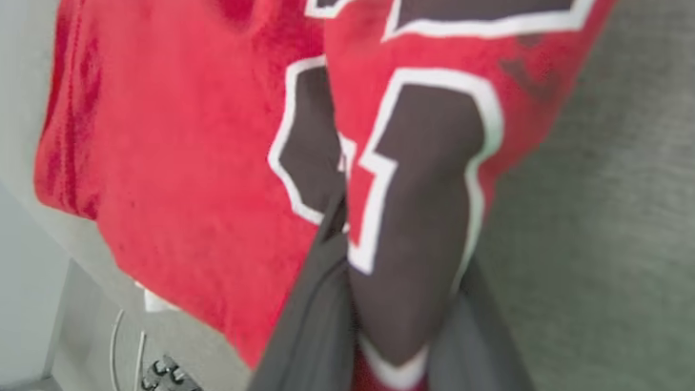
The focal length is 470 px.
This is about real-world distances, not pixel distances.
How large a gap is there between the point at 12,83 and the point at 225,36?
1.305 feet

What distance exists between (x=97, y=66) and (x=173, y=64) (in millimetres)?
57

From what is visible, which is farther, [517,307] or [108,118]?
[108,118]

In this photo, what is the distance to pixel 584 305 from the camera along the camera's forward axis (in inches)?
4.35

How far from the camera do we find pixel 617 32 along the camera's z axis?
0.101m

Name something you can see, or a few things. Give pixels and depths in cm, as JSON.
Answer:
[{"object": "garment", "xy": [187, 103], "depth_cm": 16.9}]

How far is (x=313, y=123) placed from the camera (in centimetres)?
12.9

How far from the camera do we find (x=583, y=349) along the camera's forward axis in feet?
0.366

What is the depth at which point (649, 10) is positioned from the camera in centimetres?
9.6

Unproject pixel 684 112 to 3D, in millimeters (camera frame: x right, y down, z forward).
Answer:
(73, -18, 93)

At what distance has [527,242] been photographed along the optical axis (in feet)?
0.391

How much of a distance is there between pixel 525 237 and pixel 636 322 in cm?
3.1

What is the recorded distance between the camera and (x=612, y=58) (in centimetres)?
10.2

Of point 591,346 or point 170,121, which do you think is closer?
point 591,346

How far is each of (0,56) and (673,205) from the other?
0.589 metres

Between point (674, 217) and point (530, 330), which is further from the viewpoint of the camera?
point (530, 330)

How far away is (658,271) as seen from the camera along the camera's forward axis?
9.9 centimetres

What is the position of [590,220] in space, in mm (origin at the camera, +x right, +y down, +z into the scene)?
(58, 6, 108)
